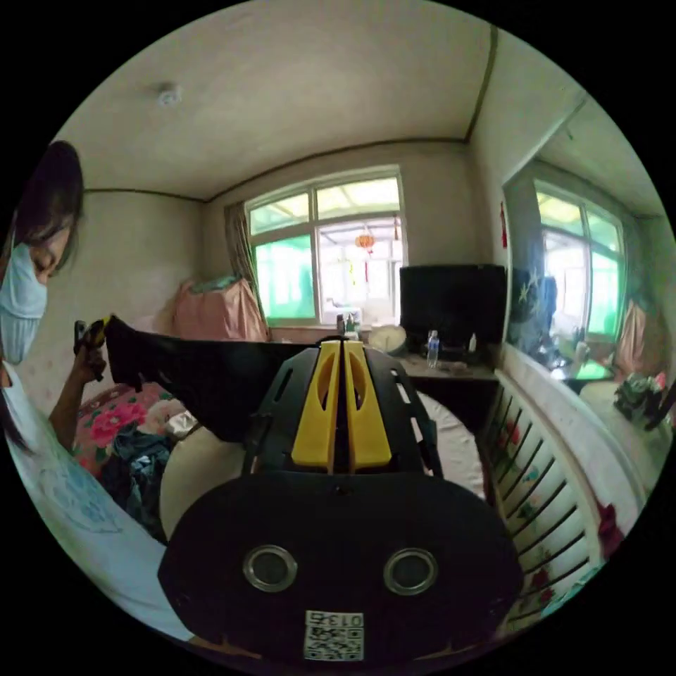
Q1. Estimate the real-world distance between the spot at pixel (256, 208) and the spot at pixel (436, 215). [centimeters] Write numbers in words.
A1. Two hundred eighteen centimetres

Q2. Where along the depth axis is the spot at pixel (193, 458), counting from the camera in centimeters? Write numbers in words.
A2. Sixty-nine centimetres

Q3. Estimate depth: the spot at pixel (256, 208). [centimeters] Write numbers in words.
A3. Two hundred fourteen centimetres

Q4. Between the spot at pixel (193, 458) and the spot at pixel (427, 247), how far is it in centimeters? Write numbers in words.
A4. Two hundred twenty-five centimetres

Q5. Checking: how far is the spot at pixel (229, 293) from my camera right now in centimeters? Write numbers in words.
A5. Two hundred five centimetres

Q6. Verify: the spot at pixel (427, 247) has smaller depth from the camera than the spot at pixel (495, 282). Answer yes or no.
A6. No

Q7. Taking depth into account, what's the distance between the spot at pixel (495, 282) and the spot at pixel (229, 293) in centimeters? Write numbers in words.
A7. Two hundred sixty-one centimetres

